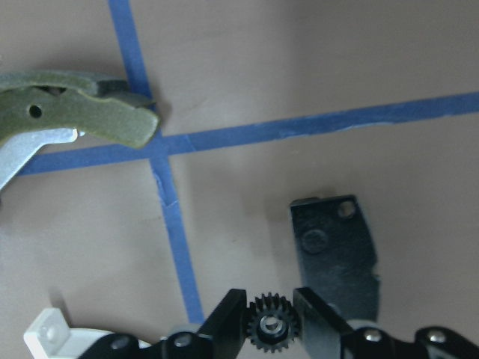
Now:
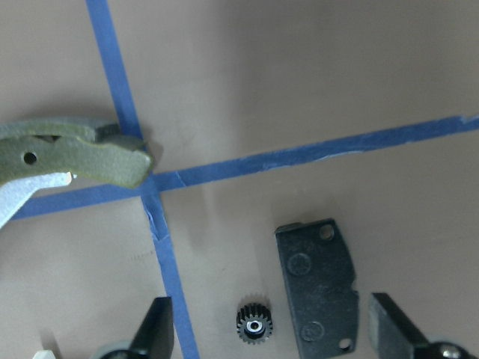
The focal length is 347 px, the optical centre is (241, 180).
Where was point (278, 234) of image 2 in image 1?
[292, 207]
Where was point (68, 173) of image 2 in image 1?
[74, 130]
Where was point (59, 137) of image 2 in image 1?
[64, 90]
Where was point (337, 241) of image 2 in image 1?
[357, 220]
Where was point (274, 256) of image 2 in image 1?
[287, 231]
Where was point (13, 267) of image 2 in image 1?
[23, 223]
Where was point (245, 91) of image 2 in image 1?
[265, 48]
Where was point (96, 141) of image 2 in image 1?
[97, 95]
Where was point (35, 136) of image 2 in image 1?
[38, 88]
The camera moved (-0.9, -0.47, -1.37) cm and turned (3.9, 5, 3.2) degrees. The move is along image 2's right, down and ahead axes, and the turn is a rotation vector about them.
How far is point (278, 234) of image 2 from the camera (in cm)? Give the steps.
Same point in image 1: (292, 207)
Lens distortion: small
With the camera's turn undone = (292, 207) rotated by (-3.9, -5, -3.2) degrees = (264, 229)
Disparity in x = 264 - 278 = -14 px
Pixels from centre = 264 - 241 = 23 px
Depth = (focal length * move right - pixels from centre * move ahead) / disparity = (347 * (-0.9) - 23 * (-1.37)) / (-14) = (-312.3 - (-31.51)) / (-14) = -280.79 / (-14) = 20.1 cm
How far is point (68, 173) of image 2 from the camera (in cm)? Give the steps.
Same point in image 1: (74, 130)
Lens distortion: small
With the camera's turn undone = (74, 130) rotated by (-3.9, -5, -3.2) degrees = (34, 163)
Disparity in x = 34 - 68 = -34 px
Pixels from centre = 34 - 241 = -207 px
Depth = (focal length * move right - pixels from centre * move ahead) / disparity = (347 * (-0.9) - (-207) * (-1.37)) / (-34) = (-312.3 - 283.59) / (-34) = -595.89 / (-34) = 17.5 cm
